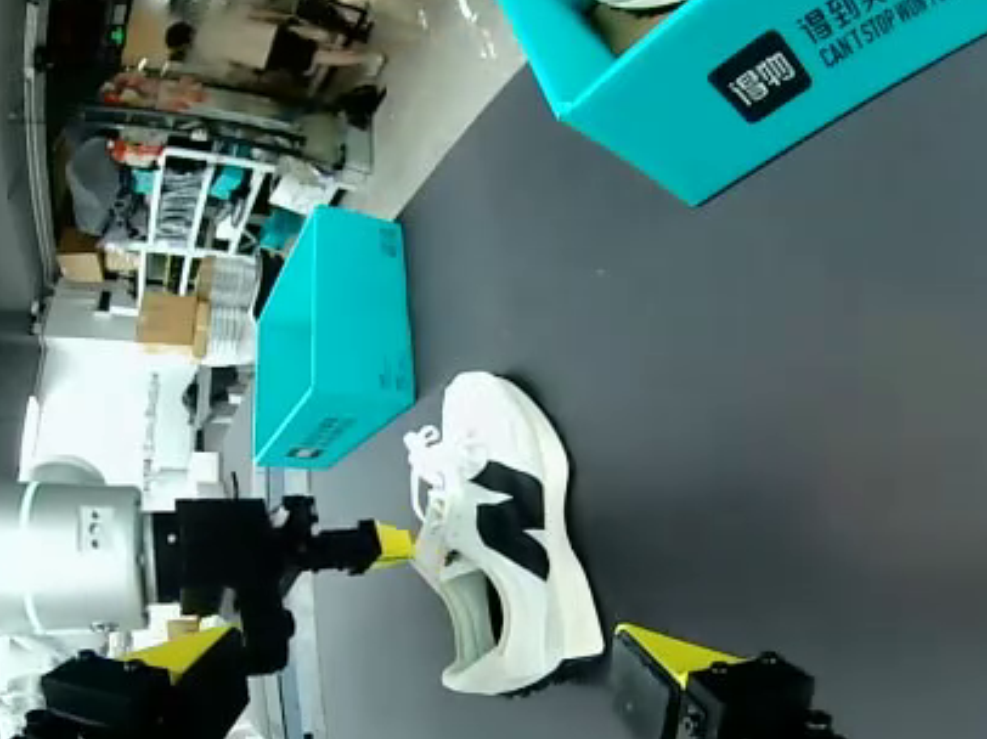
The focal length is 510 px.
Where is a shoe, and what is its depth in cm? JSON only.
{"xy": [497, 531], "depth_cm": 37.8}
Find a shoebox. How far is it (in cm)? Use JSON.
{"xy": [754, 93], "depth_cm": 19.7}
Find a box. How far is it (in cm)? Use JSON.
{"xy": [81, 261], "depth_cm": 376.2}
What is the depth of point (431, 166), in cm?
232.9
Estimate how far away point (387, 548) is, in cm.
37.6
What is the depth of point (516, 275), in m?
0.493
